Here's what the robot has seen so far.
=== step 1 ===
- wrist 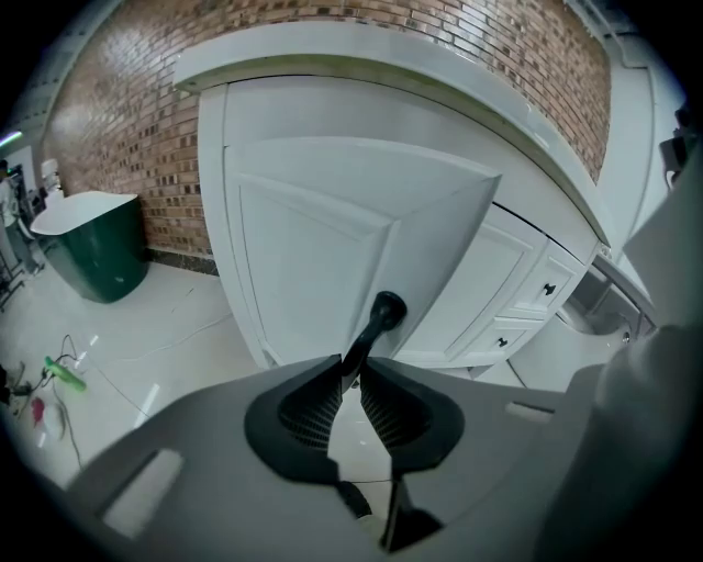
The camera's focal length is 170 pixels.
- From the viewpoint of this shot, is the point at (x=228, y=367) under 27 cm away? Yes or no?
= no
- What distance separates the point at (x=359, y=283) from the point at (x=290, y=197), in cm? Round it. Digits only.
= 17
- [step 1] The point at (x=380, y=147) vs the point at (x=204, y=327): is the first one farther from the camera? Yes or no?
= no
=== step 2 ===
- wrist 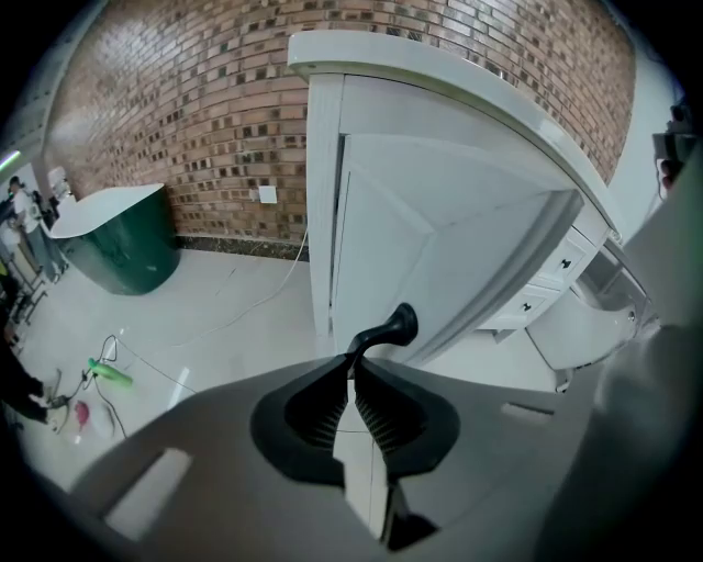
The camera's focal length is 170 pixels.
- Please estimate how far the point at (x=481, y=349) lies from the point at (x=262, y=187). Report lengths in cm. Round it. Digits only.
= 135
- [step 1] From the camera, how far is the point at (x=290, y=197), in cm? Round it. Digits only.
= 20
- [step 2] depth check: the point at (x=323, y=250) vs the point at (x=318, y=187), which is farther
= point at (x=323, y=250)
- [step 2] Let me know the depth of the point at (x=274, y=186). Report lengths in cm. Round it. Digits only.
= 68
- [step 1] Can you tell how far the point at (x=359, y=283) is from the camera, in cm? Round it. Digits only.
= 28
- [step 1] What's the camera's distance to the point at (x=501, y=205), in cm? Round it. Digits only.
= 19
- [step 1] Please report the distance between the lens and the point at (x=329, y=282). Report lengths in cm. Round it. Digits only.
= 28
